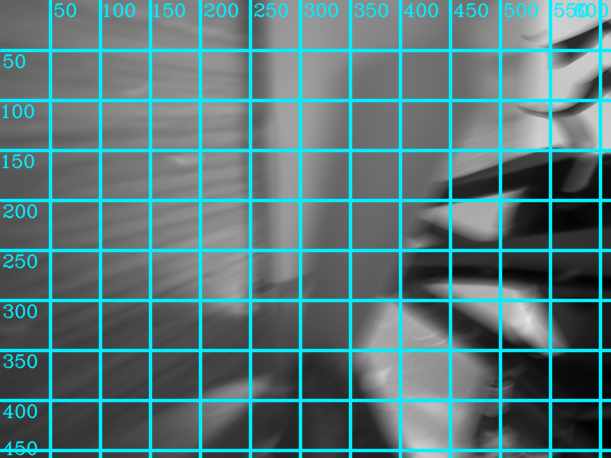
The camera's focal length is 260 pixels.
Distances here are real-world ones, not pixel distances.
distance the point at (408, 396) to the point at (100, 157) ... 19.7 cm.
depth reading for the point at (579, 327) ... 7.2 cm.
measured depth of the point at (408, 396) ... 16.8 cm.
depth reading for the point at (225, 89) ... 6.5 cm.
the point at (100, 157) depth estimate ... 5.3 cm.
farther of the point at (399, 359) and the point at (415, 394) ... The point at (415, 394).
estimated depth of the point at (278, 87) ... 6.8 cm.
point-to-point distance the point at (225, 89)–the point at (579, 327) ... 12.2 cm.
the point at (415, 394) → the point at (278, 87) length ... 20.0 cm.
